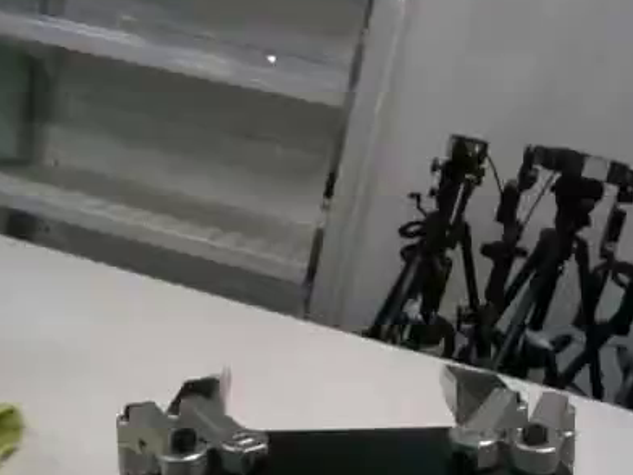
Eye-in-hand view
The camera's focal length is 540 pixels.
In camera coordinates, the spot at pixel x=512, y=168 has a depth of 1.55 m.
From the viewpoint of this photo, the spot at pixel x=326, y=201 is 0.99 m away.
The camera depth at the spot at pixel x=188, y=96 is 1.49 m.
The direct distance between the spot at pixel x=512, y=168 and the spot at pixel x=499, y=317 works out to 0.54 m.
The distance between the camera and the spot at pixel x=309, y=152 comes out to 1.45 m.
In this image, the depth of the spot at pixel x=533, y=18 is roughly 1.48 m.
